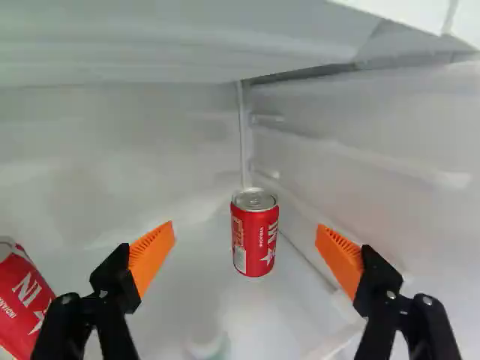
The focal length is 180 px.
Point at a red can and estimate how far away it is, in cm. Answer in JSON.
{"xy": [253, 206], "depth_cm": 19.6}
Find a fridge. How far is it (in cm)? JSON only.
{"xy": [145, 109], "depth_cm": 26.1}
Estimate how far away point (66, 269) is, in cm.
25.1
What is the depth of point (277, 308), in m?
0.211
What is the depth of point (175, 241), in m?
0.307
